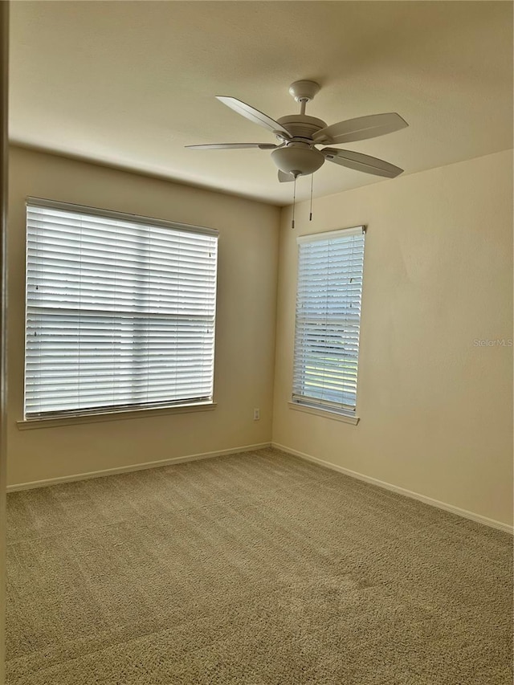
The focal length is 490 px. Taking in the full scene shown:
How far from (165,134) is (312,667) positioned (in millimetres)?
3102

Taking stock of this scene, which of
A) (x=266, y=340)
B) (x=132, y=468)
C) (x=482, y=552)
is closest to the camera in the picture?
(x=482, y=552)

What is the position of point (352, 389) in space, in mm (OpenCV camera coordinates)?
(875, 428, 4465)

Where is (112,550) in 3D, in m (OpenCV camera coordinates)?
(-0.85, 1.23, 2.88)

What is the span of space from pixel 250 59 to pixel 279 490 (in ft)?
10.1

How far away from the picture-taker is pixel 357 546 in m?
3.03

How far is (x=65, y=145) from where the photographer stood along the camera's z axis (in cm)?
354

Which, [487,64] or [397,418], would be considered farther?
[397,418]

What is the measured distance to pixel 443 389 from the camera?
3.73 metres

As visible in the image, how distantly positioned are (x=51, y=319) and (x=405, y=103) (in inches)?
115

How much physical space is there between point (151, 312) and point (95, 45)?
244 centimetres

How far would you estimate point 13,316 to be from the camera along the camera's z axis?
367 centimetres

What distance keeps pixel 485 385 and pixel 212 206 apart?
9.56ft

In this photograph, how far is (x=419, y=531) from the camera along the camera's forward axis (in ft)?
10.8

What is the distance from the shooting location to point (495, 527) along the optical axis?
11.1 feet

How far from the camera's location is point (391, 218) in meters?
4.11

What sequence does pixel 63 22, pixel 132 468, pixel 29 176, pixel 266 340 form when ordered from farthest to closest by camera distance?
pixel 266 340
pixel 132 468
pixel 29 176
pixel 63 22

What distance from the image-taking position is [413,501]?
3.85 meters

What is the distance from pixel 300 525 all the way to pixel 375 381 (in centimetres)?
150

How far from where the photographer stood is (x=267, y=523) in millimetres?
3328

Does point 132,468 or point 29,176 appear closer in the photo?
point 29,176

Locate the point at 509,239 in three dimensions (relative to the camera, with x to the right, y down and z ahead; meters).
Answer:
(1.73, -0.70, 3.32)

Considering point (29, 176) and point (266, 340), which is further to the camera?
point (266, 340)
